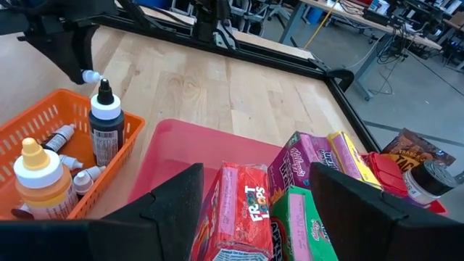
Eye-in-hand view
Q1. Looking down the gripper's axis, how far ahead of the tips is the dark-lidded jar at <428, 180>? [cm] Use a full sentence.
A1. Moving straight along its axis, the tool tip reaches the level of the dark-lidded jar at <428, 180> after 16.7 cm.

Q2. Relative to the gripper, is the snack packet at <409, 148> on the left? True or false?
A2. False.

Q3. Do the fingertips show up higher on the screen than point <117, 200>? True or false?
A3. True.

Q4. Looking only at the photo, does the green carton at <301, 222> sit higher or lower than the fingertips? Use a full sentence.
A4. The green carton at <301, 222> is lower in the photo.

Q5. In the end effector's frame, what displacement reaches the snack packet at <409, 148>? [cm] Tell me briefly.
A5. Go 25.5 cm right, 9.1 cm down and 22.3 cm forward.

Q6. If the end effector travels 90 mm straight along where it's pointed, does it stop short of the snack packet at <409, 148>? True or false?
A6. True.

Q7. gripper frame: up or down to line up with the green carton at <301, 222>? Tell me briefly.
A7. Go down.

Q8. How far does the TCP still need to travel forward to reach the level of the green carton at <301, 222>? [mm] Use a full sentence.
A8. Counting only the direction the gripper points, the green carton at <301, 222> is ahead of the jaw tips by 50 mm.

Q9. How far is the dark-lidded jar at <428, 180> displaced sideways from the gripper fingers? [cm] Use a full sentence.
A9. To line the gripper up with the dark-lidded jar at <428, 180>, it needs to move 24.4 cm right.

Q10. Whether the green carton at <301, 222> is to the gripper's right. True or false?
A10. True.

